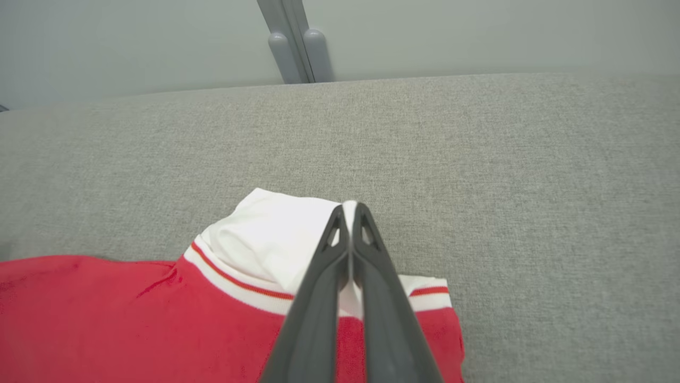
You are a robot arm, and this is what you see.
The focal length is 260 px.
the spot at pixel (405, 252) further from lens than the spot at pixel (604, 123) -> No.
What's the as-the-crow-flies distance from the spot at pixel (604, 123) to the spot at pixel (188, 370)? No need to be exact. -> 33 centimetres.
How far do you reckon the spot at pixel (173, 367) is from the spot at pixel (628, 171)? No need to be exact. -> 31 centimetres.
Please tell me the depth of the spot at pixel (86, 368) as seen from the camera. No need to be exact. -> 15 centimetres.
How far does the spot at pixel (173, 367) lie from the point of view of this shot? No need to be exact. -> 14 centimetres.
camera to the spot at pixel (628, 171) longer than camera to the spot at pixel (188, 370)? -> Yes.
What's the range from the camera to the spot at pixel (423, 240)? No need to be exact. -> 16 centimetres.
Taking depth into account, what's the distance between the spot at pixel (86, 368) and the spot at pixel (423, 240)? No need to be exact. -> 22 centimetres.
